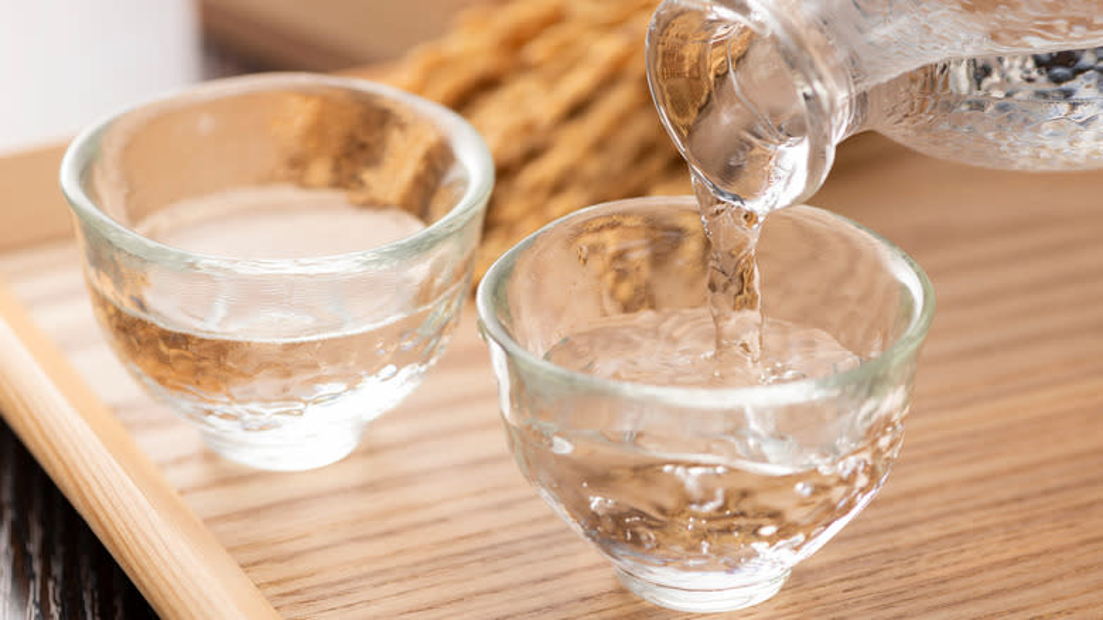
> Can the hand, opened 100 mm, get around the glass sake cup near (x=703, y=443)? Format: JSON
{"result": true}
> Please estimate the real-world length of the glass cup base near (x=704, y=596), taking its longest visible dimension. [millimetres] Format: JSON
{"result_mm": 25}
> From the image, estimate how long the thick glass rim near (x=709, y=395) really is. [millimetres] Format: JSON
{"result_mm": 63}
